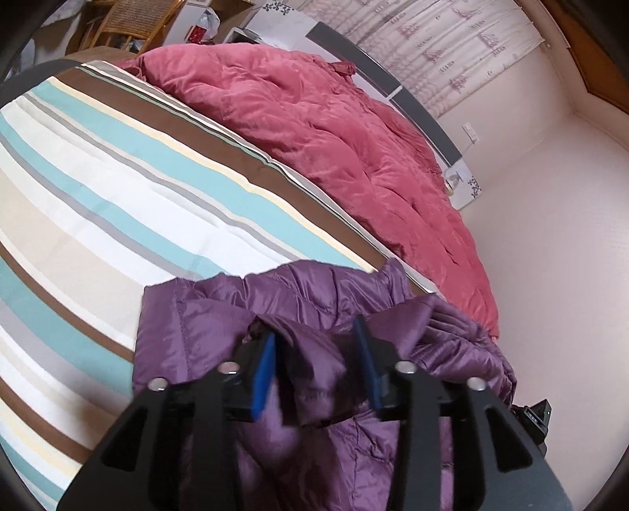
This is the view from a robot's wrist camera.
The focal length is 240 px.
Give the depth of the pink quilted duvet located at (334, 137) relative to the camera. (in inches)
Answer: about 19.1 inches
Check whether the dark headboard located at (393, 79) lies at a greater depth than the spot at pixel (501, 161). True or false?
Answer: false
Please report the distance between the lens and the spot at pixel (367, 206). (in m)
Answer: about 0.469 metres
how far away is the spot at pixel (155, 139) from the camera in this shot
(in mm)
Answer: about 196 millimetres
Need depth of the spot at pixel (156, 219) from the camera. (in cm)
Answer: about 16.8 centimetres
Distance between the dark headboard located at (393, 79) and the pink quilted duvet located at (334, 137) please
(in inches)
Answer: about 69.3 inches
